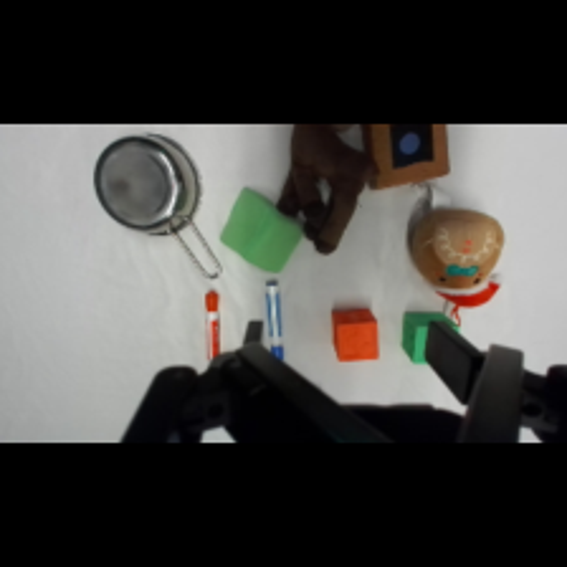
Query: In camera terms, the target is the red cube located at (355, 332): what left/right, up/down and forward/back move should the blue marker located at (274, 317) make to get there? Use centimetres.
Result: right: 11.3 centimeters; down: 1.8 centimeters; back: 3.0 centimeters
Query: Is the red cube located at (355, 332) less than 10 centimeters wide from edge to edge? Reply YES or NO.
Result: YES
